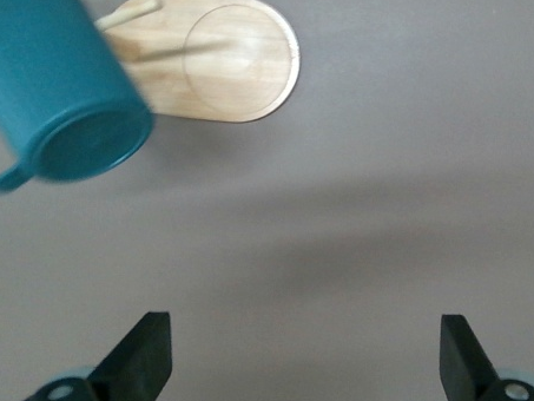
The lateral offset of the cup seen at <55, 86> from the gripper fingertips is 14.1 centimetres to the left.
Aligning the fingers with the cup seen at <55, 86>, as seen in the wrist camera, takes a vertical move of 8.9 centimetres up.
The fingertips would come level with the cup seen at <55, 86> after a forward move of 8.8 centimetres.
